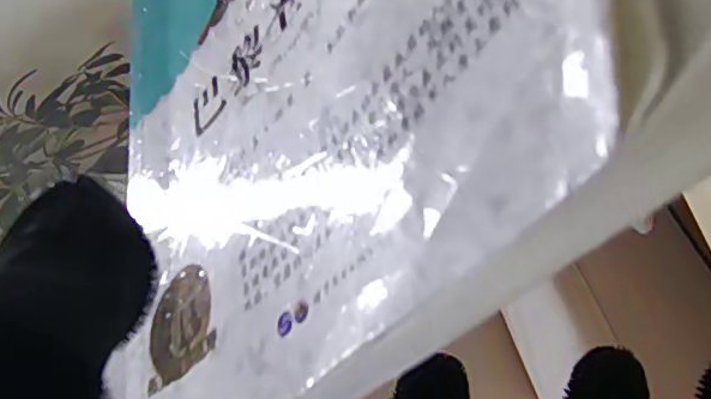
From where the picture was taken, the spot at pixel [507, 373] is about 550 mm away.
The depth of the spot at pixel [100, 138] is 726 mm.
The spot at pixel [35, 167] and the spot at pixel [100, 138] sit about 71 mm from each other.
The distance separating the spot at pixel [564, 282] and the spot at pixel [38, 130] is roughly 568 mm.
